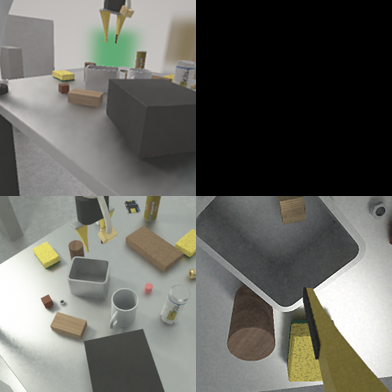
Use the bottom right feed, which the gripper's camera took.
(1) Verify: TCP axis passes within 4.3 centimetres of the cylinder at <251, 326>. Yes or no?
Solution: No.
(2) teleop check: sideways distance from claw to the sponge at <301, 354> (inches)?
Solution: Right: 2.1 inches.
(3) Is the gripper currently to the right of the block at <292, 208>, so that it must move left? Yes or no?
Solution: No.
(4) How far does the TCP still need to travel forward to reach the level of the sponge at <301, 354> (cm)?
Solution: About 13.8 centimetres.
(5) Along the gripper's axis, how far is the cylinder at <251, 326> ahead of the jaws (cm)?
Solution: About 8.8 centimetres.
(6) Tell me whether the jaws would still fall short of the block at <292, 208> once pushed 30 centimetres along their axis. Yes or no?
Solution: No.
